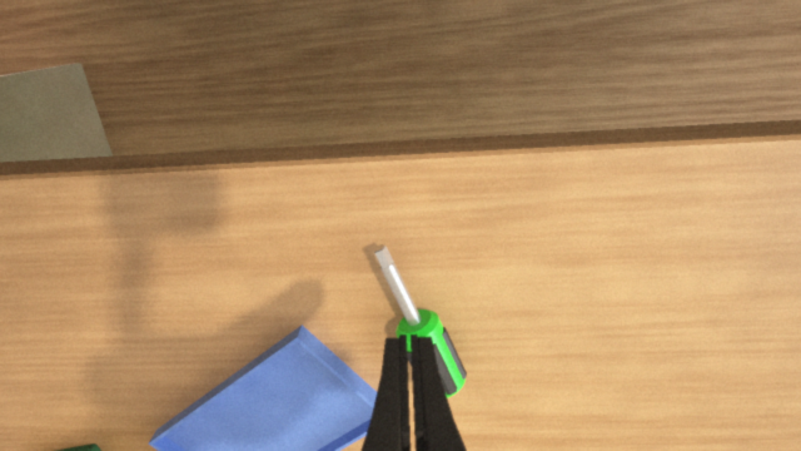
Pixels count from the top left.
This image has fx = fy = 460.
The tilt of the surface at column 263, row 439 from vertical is 90 degrees.
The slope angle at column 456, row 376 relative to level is 52 degrees.
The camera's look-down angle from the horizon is 64 degrees.
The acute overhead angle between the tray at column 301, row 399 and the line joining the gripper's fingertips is 38 degrees.
